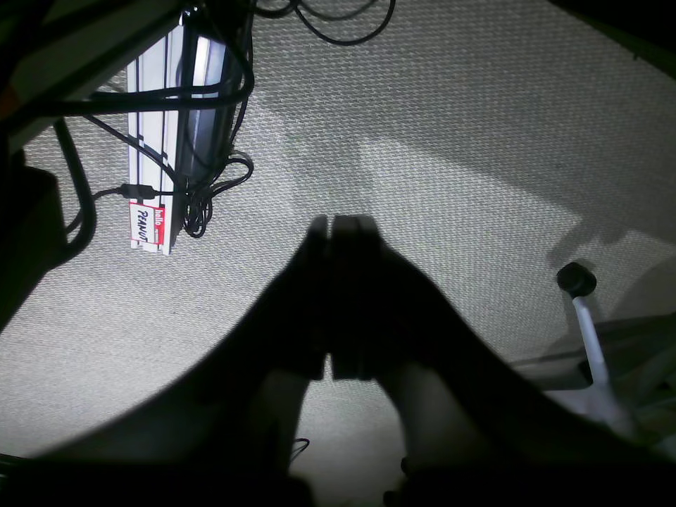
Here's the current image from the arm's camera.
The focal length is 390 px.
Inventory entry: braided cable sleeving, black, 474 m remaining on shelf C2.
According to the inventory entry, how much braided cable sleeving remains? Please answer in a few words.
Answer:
474 m remaining
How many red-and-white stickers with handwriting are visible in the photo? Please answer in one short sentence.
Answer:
There is one such sticker visible.
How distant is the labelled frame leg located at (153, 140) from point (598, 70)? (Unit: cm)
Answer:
59.6 centimetres
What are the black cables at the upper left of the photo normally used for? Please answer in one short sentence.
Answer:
They are normally used to carry electrical power or data.
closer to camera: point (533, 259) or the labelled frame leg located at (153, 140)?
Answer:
the labelled frame leg located at (153, 140)
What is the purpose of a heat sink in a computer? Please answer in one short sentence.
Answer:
A heat sink draws heat away from components such as the processor.
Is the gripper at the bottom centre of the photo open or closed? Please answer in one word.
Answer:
Closed
